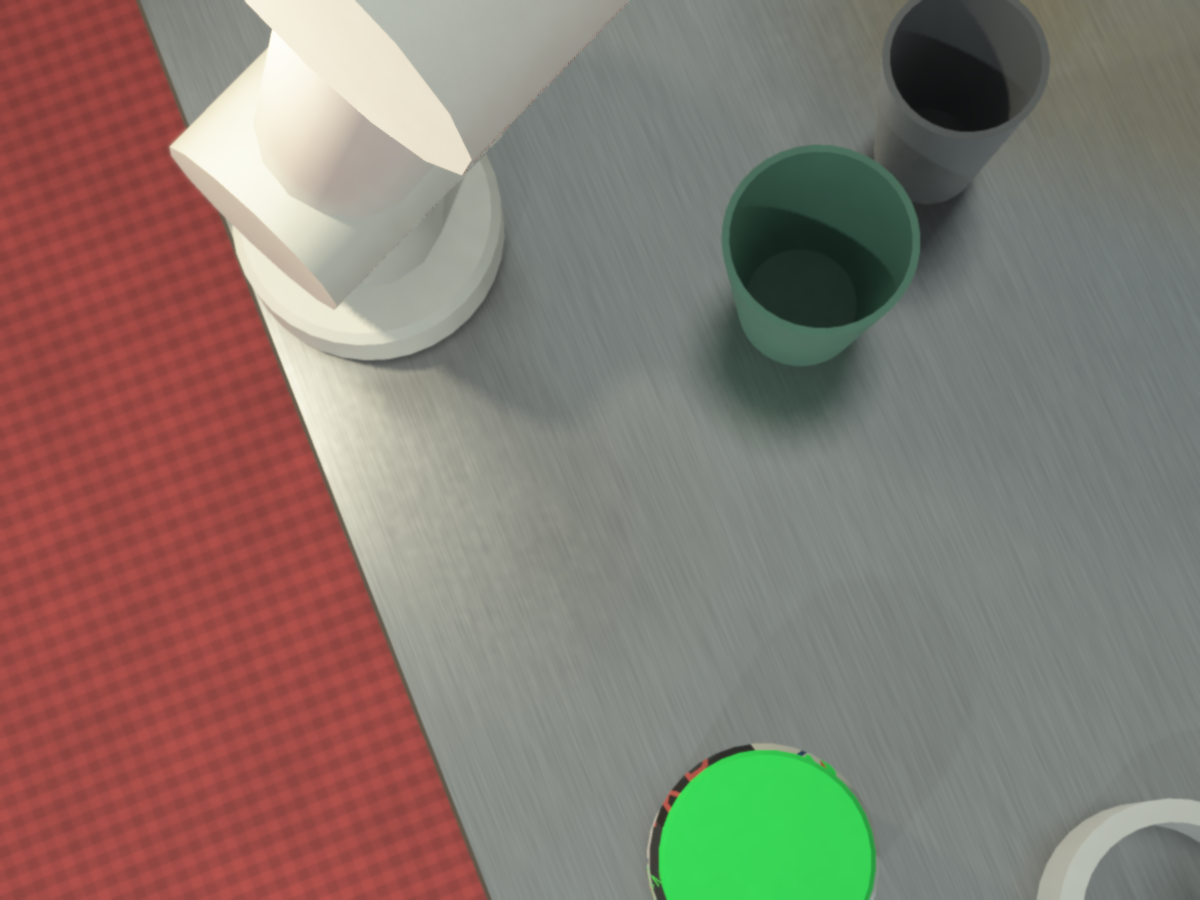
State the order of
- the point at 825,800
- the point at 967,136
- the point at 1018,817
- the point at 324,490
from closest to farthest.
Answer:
the point at 825,800 → the point at 967,136 → the point at 1018,817 → the point at 324,490

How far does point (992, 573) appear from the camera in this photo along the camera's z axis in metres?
0.921

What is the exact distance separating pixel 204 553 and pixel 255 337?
17.3cm

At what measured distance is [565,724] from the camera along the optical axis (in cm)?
91.0

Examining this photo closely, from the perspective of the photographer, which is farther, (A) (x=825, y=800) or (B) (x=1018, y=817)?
(B) (x=1018, y=817)

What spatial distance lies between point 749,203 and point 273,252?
19.1 centimetres

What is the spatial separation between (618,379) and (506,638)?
123mm

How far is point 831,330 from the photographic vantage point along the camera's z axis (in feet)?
2.756

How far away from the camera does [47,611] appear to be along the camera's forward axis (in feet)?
5.389

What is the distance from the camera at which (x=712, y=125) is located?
962 millimetres

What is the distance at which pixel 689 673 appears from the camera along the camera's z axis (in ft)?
2.999

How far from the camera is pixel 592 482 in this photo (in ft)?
3.053

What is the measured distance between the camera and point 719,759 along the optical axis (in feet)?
2.650

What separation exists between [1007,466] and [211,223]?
3.045ft

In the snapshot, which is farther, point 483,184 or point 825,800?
point 483,184

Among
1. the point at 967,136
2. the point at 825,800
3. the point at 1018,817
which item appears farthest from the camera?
the point at 1018,817

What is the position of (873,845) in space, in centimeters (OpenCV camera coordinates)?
(10.0, 14.4, 78.6)

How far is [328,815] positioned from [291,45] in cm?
119.3

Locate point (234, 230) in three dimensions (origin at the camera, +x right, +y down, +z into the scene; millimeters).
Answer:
(-156, -94, 921)

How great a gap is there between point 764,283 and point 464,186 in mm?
137

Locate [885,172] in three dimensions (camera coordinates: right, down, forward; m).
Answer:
(0.113, -0.110, 0.852)

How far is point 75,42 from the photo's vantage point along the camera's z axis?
1.732m
